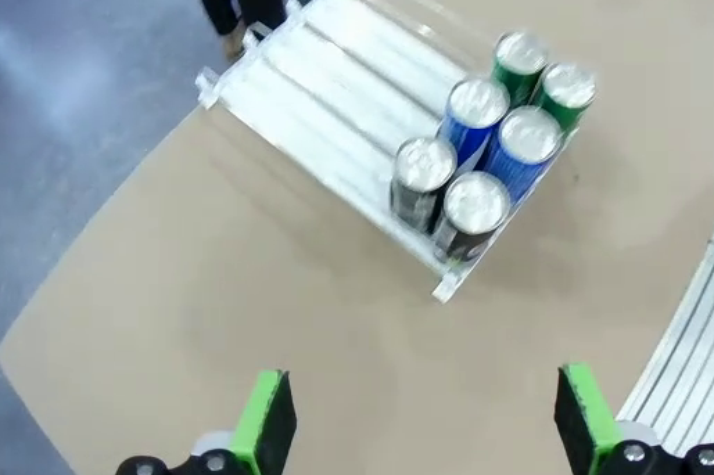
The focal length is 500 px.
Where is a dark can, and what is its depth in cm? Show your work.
Pixel: (477, 202)
Edges: (443, 200), (493, 233)
Size in pixels = sqrt((493 - 443)^2 + (233 - 200)^2) = 60 px
Real size: about 4.8 cm
Distance from the camera = focal length * real size / size in pixels = 500 * 4.8 / 60 = 40.0 cm
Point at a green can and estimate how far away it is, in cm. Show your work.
Pixel: (521, 54)
Edges: (493, 58), (539, 79)
Size in pixels = sqrt((539 - 493)^2 + (79 - 58)^2) = 51 px
Real size: about 4.6 cm
Distance from the camera = focal length * real size / size in pixels = 500 * 4.6 / 51 = 45.1 cm
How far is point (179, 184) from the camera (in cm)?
52.1
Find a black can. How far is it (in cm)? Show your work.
Pixel: (426, 158)
Edges: (394, 171), (442, 190)
Size in pixels = sqrt((442 - 394)^2 + (190 - 171)^2) = 52 px
Real size: about 4.2 cm
Distance from the camera = focal length * real size / size in pixels = 500 * 4.2 / 52 = 40.4 cm
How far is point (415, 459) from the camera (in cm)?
45.3
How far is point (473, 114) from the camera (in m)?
0.42
